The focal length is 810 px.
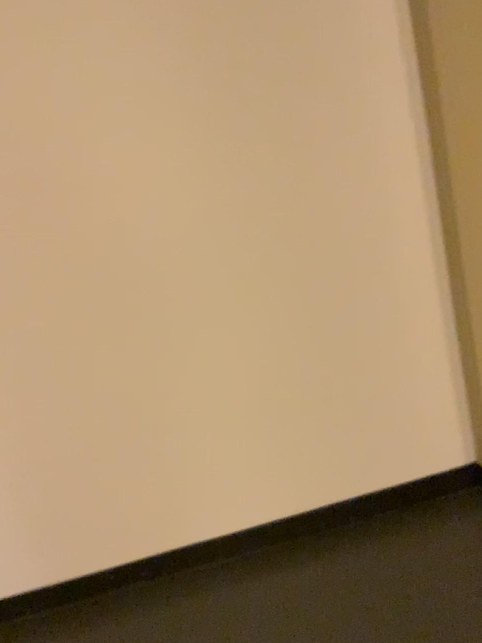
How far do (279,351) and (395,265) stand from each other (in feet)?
1.66

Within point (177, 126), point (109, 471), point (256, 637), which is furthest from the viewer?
point (109, 471)

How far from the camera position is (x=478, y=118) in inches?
104

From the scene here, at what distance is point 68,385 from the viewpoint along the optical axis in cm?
266

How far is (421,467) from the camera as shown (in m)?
2.97

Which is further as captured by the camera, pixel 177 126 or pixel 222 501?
pixel 222 501

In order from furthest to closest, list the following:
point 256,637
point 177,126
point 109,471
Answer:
point 109,471, point 177,126, point 256,637

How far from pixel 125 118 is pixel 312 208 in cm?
68

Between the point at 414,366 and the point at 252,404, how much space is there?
0.60 meters

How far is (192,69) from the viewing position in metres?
2.55

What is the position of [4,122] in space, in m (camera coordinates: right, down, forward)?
(-0.71, -0.60, 2.46)

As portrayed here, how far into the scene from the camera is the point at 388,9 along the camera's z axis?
8.70 feet

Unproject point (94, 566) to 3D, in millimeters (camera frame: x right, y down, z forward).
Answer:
(-511, 856, 2814)

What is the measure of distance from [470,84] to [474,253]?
55 cm

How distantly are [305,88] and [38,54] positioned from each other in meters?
0.84

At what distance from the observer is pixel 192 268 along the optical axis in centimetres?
268

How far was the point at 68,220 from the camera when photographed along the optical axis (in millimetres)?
2561

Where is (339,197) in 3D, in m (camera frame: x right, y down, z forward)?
(0.33, -0.42, 2.73)

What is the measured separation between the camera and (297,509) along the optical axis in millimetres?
2923

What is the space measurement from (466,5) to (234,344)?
1.31 m

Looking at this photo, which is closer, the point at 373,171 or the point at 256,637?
the point at 256,637

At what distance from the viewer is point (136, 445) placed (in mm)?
2750
